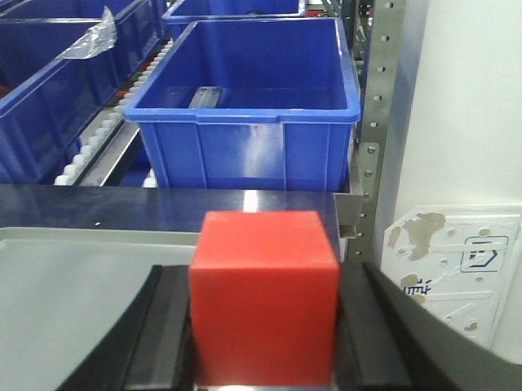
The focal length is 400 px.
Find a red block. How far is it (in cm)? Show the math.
Location: (263, 298)
Edge pixels: (191, 298), (338, 298)
Apparent size = 338 - 191 = 147 px
Real size ≈ 3.3 cm
Depth = focal length × real size / apparent size = 400 × 3.3 / 147 = 9.0 cm
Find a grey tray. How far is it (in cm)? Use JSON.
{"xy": [56, 276], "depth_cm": 47.5}
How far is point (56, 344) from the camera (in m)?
0.395
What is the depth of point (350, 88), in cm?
60.5
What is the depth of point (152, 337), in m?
0.087
